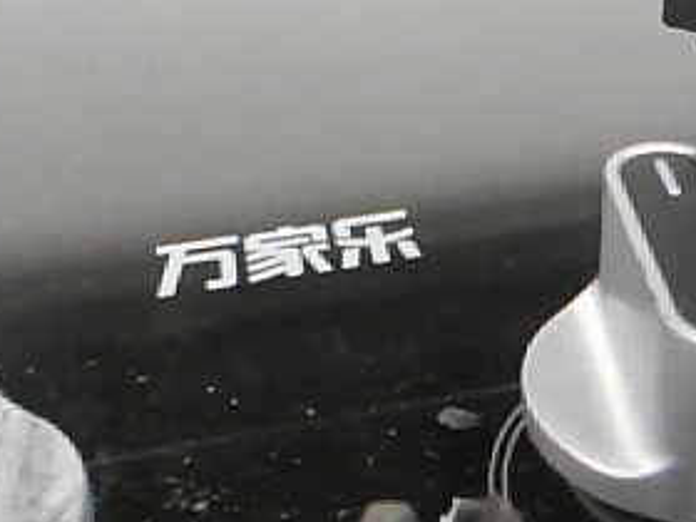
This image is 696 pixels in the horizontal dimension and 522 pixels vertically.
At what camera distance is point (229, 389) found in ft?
0.638

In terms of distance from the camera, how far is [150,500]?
6.95 inches

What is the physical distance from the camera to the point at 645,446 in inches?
5.62

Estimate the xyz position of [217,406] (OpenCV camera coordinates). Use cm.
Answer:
(-2.0, 2.2, 19.2)

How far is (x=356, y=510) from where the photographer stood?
0.561 feet

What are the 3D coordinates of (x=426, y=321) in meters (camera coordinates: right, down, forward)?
(0.013, 0.010, 0.204)

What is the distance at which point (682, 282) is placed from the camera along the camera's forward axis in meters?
0.137

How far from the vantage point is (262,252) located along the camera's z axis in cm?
22.4

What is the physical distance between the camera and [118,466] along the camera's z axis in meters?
0.183

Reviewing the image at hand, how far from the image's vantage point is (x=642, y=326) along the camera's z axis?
143 millimetres

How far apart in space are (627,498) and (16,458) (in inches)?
2.95

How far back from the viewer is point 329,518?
0.170m

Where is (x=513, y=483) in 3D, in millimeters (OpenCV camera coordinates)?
(23, 31, 171)
